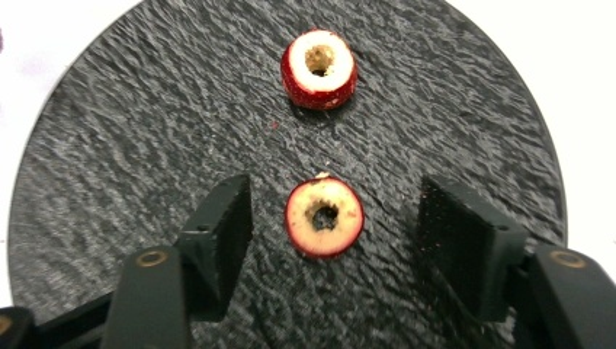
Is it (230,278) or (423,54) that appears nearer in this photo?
(230,278)

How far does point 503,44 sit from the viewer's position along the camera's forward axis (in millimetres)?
147

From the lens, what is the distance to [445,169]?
0.123 meters

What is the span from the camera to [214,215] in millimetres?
75

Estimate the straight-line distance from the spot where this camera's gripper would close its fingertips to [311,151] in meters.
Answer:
0.028

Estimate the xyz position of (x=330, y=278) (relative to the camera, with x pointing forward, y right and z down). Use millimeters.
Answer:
(122, 9, 40)

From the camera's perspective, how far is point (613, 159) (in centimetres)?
13.3

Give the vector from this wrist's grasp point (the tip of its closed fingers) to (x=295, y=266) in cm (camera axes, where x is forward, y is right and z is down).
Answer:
(1.2, -1.3, 3.0)

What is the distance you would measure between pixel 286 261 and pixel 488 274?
0.248 feet

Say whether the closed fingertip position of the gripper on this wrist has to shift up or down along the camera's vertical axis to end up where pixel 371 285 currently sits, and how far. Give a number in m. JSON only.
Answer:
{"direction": "down", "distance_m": 0.036}

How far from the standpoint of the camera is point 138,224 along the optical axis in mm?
132

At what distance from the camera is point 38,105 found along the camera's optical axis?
0.161 meters

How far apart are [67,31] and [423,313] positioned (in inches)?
8.70

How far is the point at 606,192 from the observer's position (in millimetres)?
131

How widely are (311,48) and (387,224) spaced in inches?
2.94

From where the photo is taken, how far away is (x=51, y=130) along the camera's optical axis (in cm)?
13.2

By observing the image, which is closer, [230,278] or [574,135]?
[230,278]

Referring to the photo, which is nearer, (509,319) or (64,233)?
(509,319)

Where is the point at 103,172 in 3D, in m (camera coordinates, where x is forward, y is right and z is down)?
(0.134, -0.087, -0.001)

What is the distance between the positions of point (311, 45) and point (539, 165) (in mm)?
95

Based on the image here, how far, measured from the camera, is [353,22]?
137 mm

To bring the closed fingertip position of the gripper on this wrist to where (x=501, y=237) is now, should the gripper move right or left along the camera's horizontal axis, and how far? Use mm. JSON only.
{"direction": "right", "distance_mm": 32}

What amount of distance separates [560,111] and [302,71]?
11.6cm

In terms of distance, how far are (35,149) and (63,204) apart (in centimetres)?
2.6

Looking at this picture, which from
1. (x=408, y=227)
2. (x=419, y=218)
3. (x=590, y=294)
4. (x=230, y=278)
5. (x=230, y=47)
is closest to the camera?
(x=590, y=294)

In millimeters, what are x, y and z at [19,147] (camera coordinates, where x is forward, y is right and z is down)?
(157, -144, -13)

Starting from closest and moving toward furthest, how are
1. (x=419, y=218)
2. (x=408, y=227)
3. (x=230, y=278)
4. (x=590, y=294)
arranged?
(x=590, y=294), (x=230, y=278), (x=419, y=218), (x=408, y=227)
